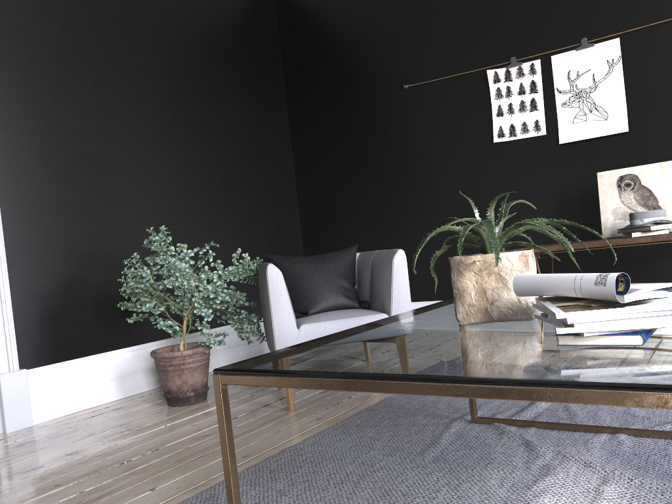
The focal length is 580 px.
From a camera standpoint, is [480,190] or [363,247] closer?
[480,190]

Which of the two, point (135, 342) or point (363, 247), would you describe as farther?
point (363, 247)

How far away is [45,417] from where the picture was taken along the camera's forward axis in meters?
3.51

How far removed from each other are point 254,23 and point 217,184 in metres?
1.68

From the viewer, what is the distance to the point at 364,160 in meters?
5.22

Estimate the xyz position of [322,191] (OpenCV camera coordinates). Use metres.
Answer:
(-0.13, -0.68, 5.52)

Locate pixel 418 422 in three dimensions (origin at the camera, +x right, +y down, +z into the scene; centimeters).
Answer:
(37, 72, 264)

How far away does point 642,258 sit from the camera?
3991 mm

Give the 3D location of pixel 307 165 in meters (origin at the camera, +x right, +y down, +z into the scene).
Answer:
(-0.27, -0.94, 5.60)

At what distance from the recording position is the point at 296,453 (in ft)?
7.90

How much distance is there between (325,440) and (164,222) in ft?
8.15

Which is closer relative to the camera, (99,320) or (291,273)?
(291,273)

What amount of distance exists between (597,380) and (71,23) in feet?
13.5

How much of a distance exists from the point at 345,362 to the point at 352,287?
2.25 meters

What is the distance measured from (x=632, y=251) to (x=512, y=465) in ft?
8.48

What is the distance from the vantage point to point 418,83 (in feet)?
15.9

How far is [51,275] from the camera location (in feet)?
12.0

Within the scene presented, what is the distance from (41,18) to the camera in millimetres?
3742

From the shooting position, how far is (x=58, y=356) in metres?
3.65

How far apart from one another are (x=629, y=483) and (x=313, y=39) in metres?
4.73

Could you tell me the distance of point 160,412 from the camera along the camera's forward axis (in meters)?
3.41

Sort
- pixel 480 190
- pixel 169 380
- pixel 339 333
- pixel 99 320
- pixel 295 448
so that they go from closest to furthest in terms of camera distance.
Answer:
1. pixel 339 333
2. pixel 295 448
3. pixel 169 380
4. pixel 99 320
5. pixel 480 190

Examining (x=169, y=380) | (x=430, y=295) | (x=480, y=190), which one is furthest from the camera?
(x=430, y=295)
